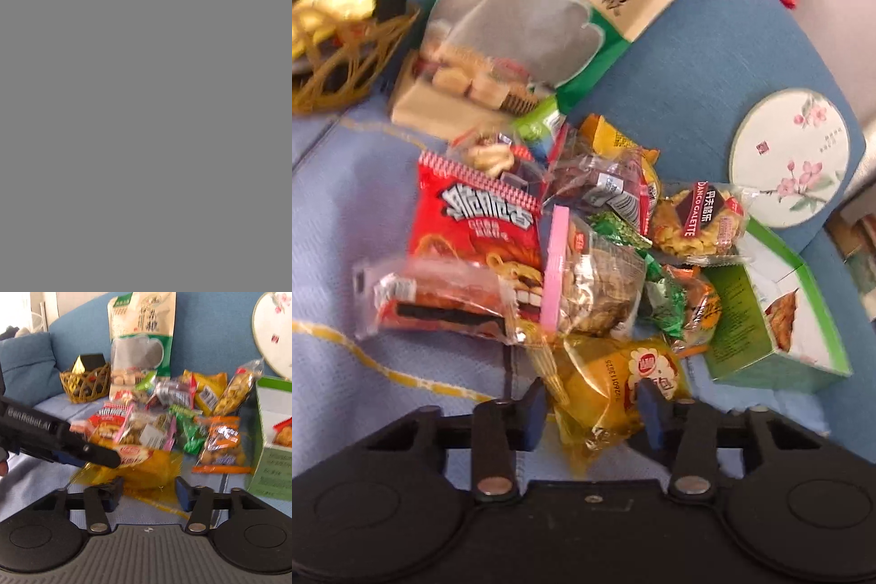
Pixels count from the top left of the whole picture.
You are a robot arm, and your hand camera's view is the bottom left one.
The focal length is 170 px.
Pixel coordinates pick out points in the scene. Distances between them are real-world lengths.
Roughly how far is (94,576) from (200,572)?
29mm

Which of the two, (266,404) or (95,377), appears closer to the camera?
(266,404)

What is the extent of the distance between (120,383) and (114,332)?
12.3 cm

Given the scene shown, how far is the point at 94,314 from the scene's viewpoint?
0.386m

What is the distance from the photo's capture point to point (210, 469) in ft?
0.600

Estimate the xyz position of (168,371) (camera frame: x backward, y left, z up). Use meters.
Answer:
(-0.298, -0.042, 0.126)

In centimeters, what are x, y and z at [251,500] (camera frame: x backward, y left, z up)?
(-7.1, -5.5, -3.2)

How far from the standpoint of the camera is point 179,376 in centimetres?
32.9

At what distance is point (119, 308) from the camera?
292 mm

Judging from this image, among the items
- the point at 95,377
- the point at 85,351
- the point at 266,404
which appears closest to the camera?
the point at 266,404

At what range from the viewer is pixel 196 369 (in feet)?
0.998

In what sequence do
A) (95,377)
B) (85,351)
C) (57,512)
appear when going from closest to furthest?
(57,512) → (95,377) → (85,351)

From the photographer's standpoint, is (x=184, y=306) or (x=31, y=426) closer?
(x=31, y=426)

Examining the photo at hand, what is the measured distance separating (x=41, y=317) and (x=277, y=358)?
0.911 metres

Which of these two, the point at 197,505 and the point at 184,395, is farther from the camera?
the point at 184,395

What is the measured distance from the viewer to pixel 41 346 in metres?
0.485

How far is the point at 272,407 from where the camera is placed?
238 millimetres

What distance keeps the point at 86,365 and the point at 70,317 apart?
309mm

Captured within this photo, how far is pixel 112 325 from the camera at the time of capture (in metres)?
0.313

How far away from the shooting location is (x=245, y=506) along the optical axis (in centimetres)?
7.2

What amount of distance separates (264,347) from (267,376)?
55 millimetres

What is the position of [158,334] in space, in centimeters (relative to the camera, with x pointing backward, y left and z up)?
(-27.2, -2.2, 19.7)

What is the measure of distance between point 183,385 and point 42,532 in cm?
25.0
